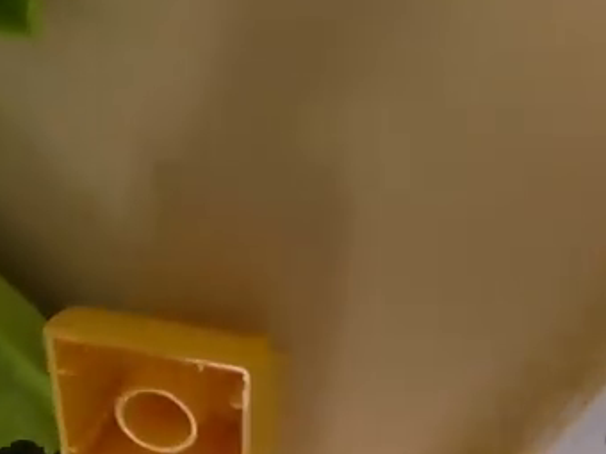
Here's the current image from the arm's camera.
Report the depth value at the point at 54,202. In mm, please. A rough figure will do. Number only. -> 124
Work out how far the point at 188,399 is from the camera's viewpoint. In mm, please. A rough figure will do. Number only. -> 111
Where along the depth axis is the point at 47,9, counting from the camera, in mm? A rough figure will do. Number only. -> 108
